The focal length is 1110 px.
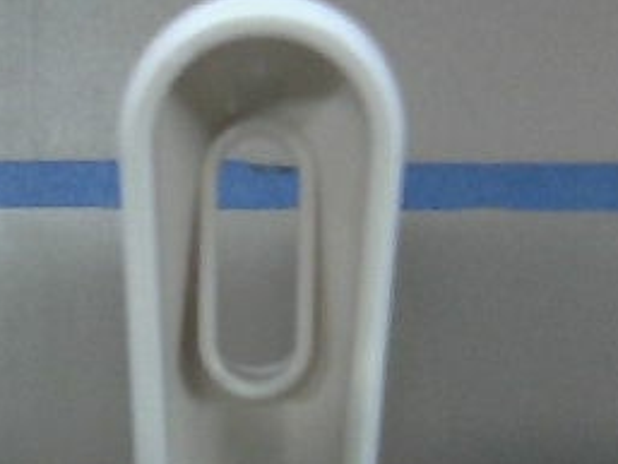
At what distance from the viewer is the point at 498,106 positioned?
232mm

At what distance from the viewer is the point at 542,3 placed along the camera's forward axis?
0.768 feet

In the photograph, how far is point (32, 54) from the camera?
0.23 m

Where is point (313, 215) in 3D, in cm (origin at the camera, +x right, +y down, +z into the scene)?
(0.1, -0.2, 15.2)

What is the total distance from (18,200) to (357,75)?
0.11 metres

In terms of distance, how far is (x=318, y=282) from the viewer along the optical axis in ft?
0.49

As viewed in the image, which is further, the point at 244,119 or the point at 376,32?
the point at 376,32

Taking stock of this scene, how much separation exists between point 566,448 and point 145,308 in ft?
0.41

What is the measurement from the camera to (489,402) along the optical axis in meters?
0.23

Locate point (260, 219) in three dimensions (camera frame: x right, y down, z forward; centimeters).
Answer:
(-1.0, -0.2, 22.9)

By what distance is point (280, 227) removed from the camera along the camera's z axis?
22.8 cm

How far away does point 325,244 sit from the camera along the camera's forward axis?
149mm

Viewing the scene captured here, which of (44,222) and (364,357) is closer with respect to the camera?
(364,357)

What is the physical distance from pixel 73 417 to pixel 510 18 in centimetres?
12.0

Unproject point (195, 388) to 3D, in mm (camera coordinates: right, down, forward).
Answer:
(-15, 20, 144)

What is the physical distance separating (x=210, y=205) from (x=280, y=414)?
29 millimetres

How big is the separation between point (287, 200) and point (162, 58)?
0.345ft

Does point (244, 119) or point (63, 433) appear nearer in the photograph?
point (244, 119)

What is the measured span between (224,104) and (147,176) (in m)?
0.02

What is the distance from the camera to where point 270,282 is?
0.747ft

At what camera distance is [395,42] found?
232 mm
